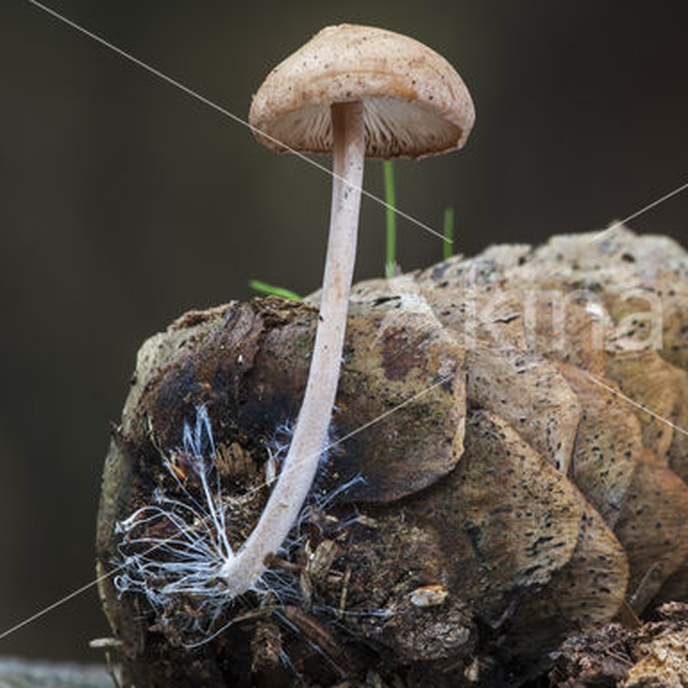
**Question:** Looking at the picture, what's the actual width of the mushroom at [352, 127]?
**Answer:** Approximately 1.7 cm.

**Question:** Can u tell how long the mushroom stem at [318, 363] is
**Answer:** Approximately 4.3 cm.

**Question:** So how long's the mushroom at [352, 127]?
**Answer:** Approximately 4.9 cm.

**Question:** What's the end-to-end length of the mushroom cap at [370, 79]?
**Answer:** Approximately 1.8 cm.

